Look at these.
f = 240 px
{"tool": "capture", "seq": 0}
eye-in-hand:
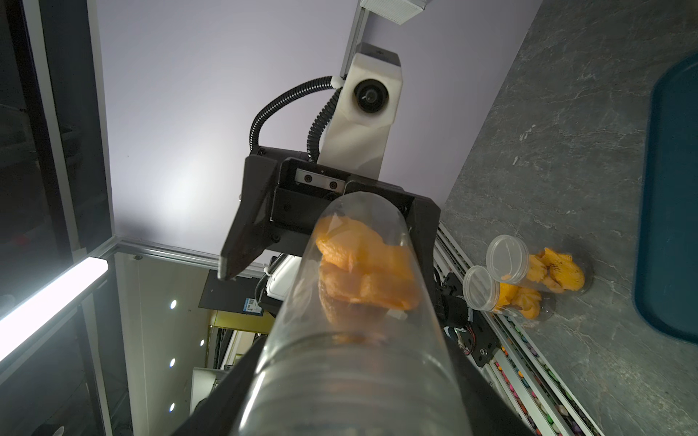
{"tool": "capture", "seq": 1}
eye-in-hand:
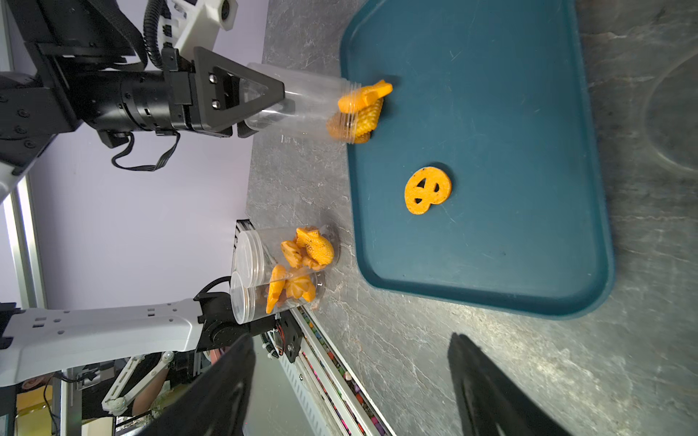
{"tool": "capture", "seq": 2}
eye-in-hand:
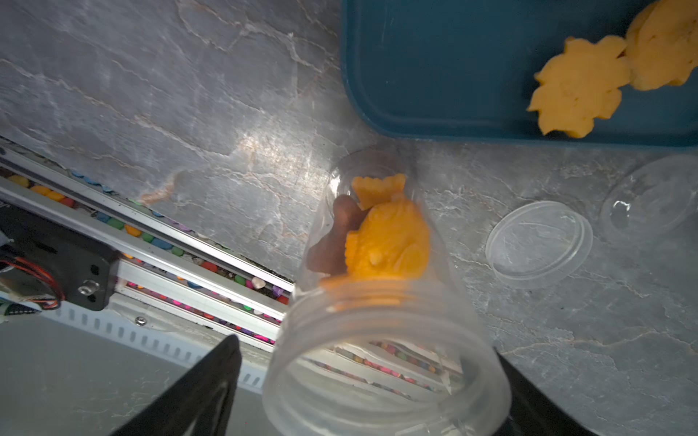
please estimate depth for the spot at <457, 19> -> 122mm
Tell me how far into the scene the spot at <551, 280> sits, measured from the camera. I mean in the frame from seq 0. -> 358mm
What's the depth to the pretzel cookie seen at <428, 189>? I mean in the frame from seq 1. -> 229mm
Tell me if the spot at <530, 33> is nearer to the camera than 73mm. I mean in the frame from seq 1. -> Nope
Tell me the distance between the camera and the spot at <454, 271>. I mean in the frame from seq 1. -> 219mm
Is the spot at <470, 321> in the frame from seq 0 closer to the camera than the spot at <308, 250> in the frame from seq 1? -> Nope
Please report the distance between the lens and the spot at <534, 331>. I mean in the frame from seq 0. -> 403mm
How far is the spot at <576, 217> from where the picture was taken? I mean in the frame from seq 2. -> 171mm
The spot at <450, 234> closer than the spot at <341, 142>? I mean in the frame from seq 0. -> Nope
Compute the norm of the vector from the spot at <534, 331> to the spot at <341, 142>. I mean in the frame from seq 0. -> 458mm
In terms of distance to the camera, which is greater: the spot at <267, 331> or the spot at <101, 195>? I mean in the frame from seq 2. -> The spot at <267, 331>
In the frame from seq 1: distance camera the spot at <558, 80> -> 162mm
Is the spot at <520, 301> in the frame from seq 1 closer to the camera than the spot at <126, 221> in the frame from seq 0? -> Yep
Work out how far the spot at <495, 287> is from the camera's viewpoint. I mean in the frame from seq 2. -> 204mm
